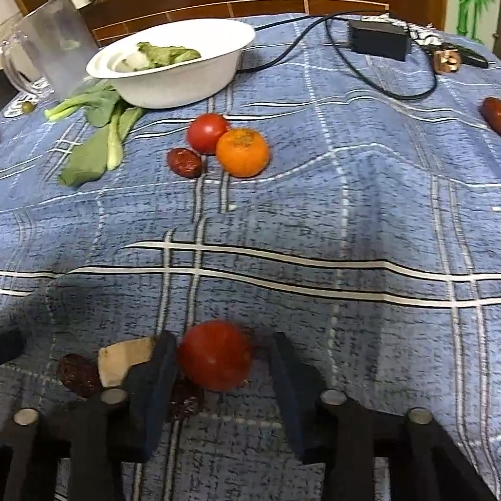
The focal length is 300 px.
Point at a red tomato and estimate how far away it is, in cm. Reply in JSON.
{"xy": [214, 352], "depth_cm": 11.2}
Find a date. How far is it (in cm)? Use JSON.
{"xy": [185, 161], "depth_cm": 18.6}
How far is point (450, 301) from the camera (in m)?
0.117
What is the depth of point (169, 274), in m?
0.156
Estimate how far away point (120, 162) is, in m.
0.220
